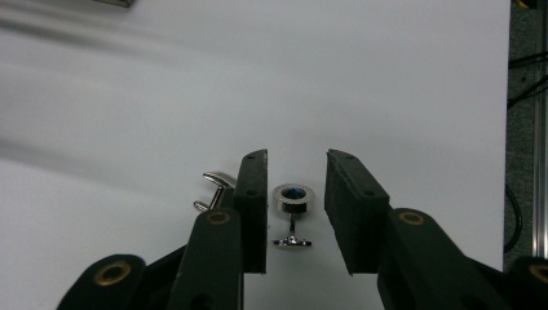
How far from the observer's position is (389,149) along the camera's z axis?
0.14m

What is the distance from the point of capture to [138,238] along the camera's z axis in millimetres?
129

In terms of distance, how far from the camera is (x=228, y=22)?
15.6 cm

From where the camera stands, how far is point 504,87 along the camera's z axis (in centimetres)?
14.6

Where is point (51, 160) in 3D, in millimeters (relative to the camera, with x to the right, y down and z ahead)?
(-110, 3, 138)

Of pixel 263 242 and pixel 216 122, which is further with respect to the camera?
pixel 216 122

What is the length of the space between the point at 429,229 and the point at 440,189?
79 millimetres

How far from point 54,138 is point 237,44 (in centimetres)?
10.5

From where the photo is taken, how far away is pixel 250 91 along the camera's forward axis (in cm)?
14.6

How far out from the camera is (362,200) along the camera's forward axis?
0.07 meters

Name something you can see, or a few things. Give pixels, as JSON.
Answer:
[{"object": "blue-topped cufflink", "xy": [292, 198]}]

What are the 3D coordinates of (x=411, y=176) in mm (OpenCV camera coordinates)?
(67, 10, 135)

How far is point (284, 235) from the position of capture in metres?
0.13

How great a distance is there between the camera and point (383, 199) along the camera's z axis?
72mm

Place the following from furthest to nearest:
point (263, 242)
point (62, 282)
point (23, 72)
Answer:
point (23, 72) > point (62, 282) > point (263, 242)

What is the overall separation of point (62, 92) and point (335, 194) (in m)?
0.15

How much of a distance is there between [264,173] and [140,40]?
0.393 feet
